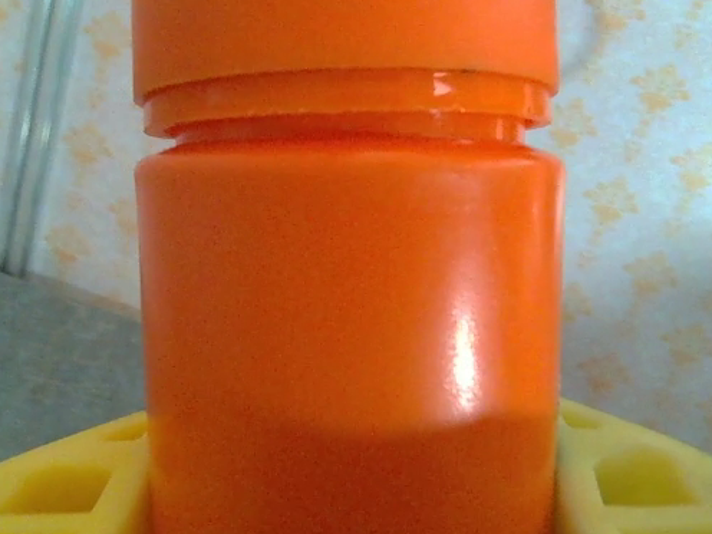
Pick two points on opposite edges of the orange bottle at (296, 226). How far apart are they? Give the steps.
True size ~ 4.4 cm
Edge pixels: (139, 230), (558, 222)
Size in the image = sqrt((558 - 139)**2 + (230 - 222)**2) = 419 px
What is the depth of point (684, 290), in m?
0.61
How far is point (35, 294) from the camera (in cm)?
60.3
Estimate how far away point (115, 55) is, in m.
0.61
